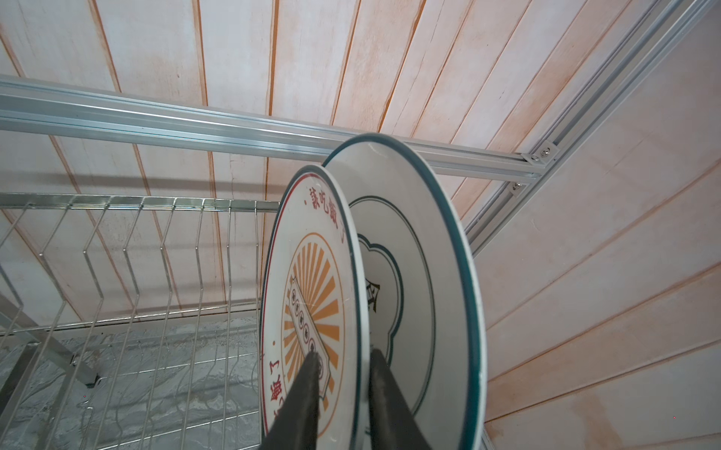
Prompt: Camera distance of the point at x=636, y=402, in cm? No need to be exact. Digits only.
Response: 34

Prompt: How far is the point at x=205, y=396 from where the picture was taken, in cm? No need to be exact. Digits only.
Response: 41

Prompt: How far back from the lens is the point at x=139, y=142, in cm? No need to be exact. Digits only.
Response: 25

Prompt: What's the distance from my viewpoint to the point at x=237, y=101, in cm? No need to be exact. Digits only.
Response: 28

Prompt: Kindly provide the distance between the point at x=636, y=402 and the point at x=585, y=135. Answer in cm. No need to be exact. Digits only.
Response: 35

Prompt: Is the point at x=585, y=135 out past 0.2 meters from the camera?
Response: Yes.

